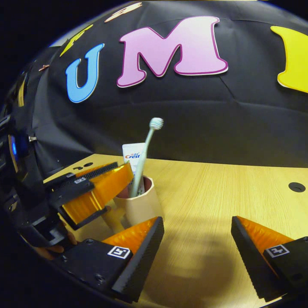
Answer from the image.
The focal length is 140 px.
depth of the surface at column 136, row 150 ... 0.25 metres
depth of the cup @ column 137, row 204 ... 0.19 metres
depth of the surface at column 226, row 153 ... 0.42 metres
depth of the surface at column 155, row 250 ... 0.10 metres
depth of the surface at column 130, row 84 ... 0.43 metres
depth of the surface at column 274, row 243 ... 0.05 metres
